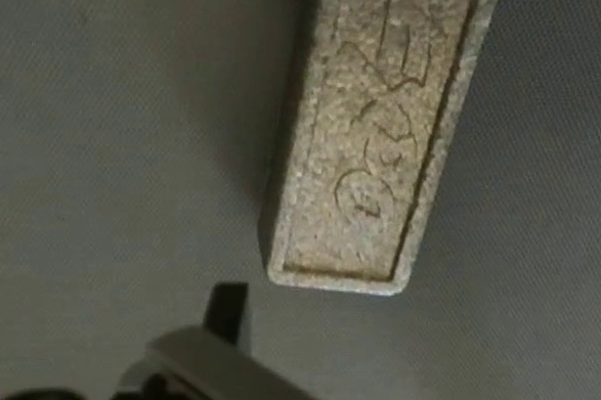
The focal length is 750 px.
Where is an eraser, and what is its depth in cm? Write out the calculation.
Pixel: (386, 99)
Edges: (299, 70), (460, 110)
Apparent span = √((460 - 299)² + (110 - 70)²) = 166 px
True span ≈ 4.9 cm
Distance = focal length × true span / apparent span = 750 × 4.9 / 166 = 22.1 cm
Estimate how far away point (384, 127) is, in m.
0.226
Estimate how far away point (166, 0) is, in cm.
22.8
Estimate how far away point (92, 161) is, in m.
0.252
